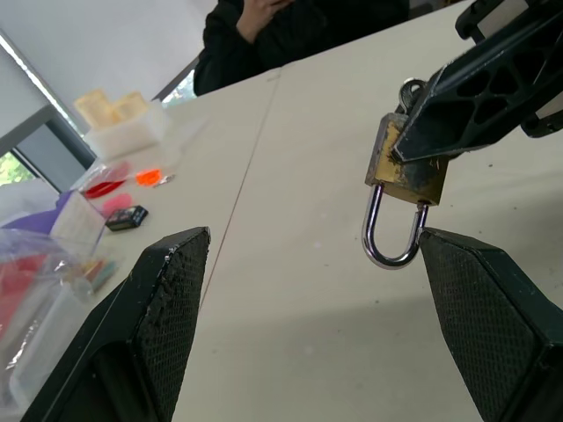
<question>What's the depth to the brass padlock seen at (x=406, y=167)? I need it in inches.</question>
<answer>About 4.2 in from the camera.</answer>
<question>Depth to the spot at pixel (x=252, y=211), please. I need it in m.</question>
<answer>Roughly 0.355 m from the viewpoint.</answer>
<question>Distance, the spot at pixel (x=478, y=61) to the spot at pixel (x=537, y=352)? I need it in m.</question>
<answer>~0.082 m</answer>
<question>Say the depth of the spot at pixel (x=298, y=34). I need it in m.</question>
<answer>Roughly 0.880 m from the viewpoint.</answer>
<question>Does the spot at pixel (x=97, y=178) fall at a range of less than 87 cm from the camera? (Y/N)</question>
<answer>Y.</answer>
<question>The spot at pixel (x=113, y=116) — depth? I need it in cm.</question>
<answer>63.9 cm from the camera.</answer>
